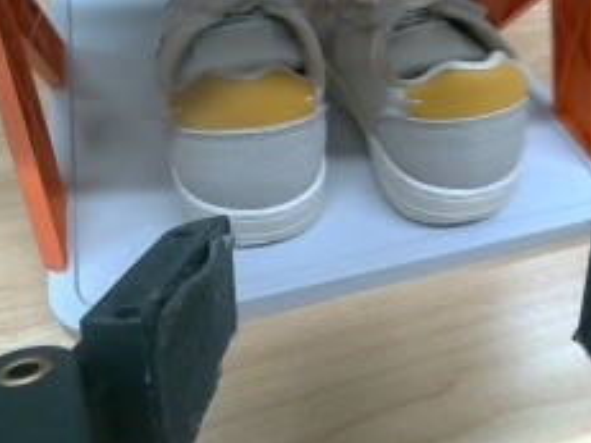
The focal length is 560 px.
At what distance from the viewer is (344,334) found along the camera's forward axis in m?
0.21

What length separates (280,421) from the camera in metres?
0.19

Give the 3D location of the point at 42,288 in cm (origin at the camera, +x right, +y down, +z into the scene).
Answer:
(-9.4, 2.5, 22.0)

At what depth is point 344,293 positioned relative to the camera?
21.5cm

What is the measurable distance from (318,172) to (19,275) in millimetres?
121

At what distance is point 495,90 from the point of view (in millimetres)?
185

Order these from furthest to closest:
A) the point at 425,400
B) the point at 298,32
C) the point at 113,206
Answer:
the point at 113,206
the point at 298,32
the point at 425,400

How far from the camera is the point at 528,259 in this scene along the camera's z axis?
227mm

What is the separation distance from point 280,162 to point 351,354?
0.07 meters

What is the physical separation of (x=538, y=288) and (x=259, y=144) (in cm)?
12.7

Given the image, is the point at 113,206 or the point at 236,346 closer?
the point at 236,346

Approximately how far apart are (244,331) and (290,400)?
3.2 centimetres

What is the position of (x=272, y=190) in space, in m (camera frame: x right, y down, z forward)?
(-0.008, -0.011, 0.201)

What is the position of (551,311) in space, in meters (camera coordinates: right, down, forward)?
(0.102, 0.036, 0.211)

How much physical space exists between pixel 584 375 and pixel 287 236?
0.12m

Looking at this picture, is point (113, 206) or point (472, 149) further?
point (113, 206)

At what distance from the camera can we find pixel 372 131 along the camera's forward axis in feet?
0.73

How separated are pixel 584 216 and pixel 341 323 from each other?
11.6 centimetres

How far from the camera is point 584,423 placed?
18.3cm

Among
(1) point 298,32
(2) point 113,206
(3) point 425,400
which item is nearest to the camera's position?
(3) point 425,400

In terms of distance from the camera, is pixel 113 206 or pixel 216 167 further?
pixel 113 206

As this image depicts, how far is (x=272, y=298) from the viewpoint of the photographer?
0.21 m

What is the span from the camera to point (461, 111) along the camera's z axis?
7.41 inches
